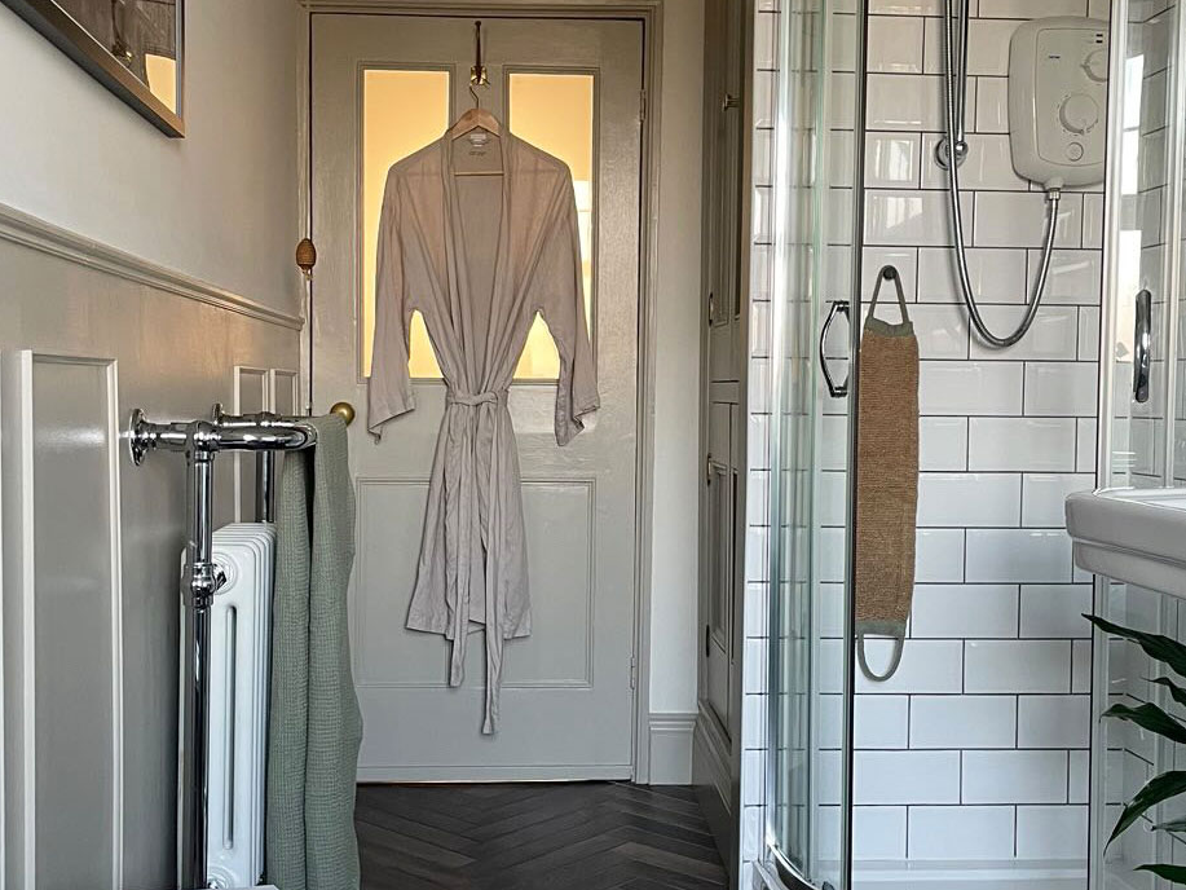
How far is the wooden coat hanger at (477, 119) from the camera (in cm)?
391.6
